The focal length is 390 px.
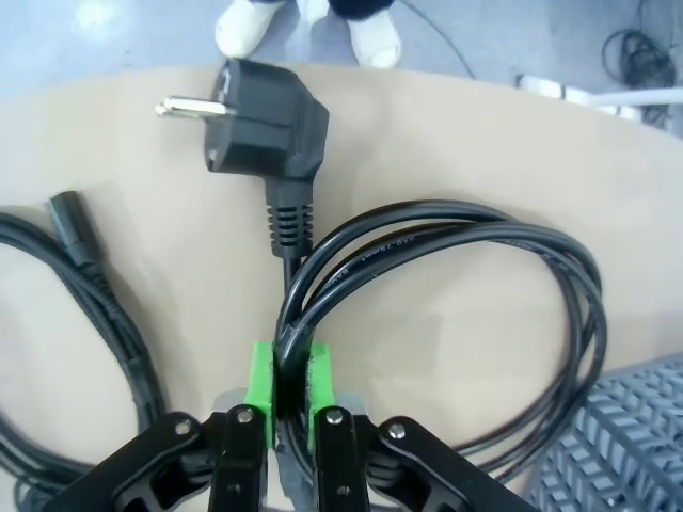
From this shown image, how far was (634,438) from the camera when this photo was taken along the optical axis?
127 mm

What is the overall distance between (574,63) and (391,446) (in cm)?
127.3

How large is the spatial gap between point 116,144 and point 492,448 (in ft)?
0.759

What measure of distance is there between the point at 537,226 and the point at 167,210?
5.71 inches

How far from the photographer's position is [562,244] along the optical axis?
0.476 feet

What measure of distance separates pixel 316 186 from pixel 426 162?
4.3 cm

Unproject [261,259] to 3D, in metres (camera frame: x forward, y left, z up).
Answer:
(0.147, 0.031, 0.002)

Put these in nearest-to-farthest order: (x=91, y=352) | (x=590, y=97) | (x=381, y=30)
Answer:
(x=91, y=352) → (x=381, y=30) → (x=590, y=97)

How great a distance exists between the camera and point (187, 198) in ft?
0.451

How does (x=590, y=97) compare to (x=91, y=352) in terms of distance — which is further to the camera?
(x=590, y=97)

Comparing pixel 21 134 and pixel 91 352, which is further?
pixel 91 352

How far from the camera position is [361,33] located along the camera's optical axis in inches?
33.83

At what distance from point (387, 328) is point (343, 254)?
37mm

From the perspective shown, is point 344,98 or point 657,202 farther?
point 657,202

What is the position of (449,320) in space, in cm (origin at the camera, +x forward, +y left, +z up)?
(16.1, -4.6, -2.3)

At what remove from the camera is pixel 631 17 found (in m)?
0.879

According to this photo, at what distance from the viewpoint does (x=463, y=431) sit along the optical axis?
0.180 meters

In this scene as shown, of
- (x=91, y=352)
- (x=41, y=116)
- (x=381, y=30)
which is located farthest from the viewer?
(x=381, y=30)

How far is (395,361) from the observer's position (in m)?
0.164

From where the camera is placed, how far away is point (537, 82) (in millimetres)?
936

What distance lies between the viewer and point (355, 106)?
0.134m

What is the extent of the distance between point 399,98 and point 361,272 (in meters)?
0.066

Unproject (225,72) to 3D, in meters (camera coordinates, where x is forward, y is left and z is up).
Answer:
(0.103, 0.035, 0.058)
